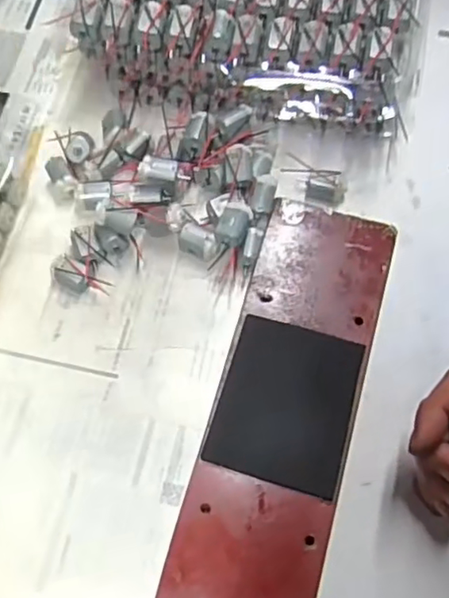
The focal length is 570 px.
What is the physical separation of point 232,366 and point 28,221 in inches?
7.66

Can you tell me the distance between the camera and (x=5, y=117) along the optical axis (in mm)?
474

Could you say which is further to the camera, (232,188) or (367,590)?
(232,188)

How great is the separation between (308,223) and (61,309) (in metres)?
0.18

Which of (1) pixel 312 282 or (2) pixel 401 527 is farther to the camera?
(1) pixel 312 282

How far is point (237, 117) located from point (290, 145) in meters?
0.05

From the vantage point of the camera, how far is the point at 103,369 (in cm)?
37.7

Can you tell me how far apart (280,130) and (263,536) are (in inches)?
12.18

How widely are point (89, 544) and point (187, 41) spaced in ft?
1.11

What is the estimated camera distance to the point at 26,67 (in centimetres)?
49.8

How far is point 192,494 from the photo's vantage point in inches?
12.42

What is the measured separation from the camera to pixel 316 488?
1.043 ft

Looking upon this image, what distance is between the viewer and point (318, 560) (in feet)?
0.99

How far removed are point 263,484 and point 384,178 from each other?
256mm

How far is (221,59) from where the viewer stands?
42.9 cm

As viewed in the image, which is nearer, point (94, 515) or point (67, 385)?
point (94, 515)

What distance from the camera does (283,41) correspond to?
423 millimetres

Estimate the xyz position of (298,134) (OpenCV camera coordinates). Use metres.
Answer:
(0.055, -0.121, 0.474)

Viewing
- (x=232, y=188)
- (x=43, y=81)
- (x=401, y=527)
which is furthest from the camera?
(x=43, y=81)

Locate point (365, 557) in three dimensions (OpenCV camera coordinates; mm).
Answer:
(84, 154, 327)

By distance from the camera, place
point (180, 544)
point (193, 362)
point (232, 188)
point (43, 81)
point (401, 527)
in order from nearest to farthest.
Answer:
point (180, 544), point (401, 527), point (193, 362), point (232, 188), point (43, 81)

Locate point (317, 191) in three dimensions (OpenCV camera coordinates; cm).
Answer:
(6.5, -7.3, 43.8)

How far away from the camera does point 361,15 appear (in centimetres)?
43.2
